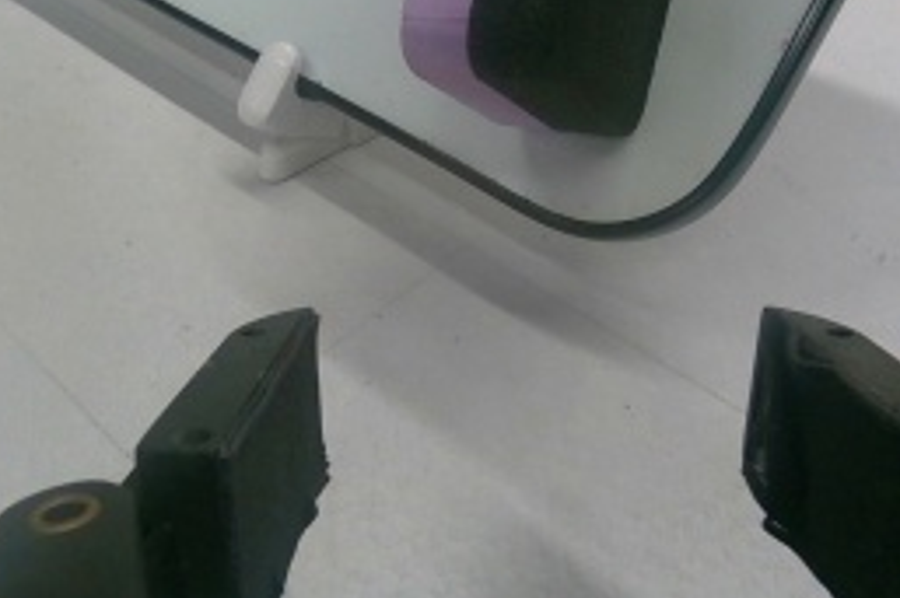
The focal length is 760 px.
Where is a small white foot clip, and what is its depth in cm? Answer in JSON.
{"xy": [306, 131], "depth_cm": 20.1}
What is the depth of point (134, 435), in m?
0.152
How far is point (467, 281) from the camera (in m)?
0.185
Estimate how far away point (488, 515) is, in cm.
14.3
